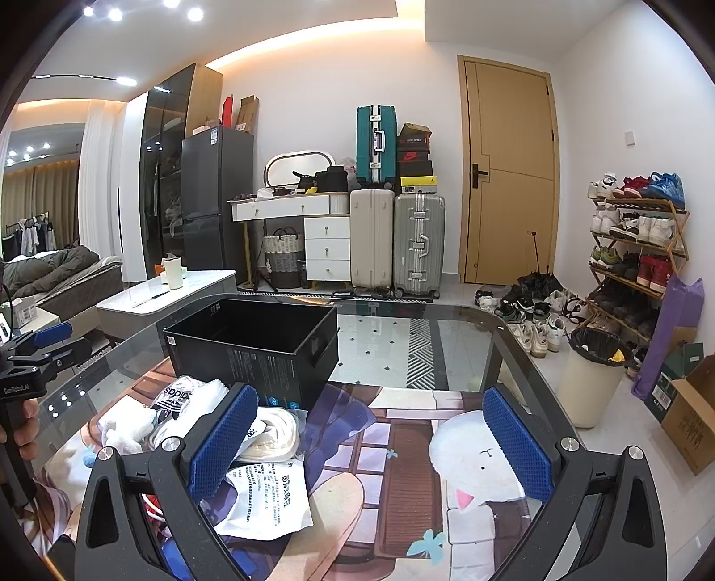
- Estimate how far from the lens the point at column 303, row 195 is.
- 1799mm.
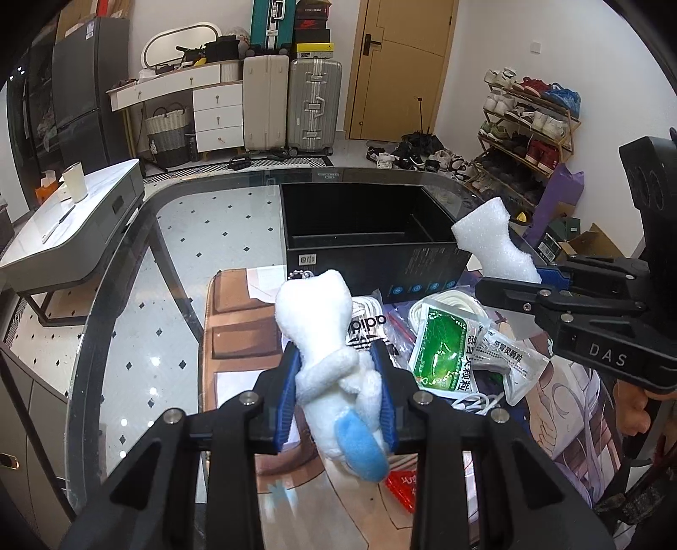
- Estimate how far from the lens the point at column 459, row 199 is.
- 542mm.
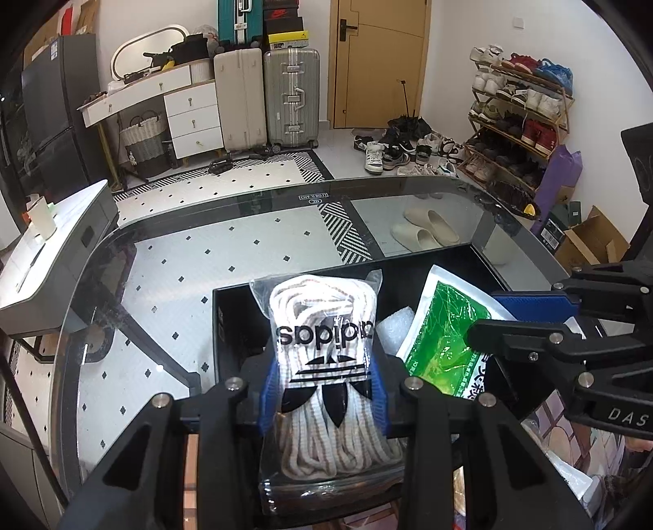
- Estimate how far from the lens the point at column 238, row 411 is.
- 67mm.
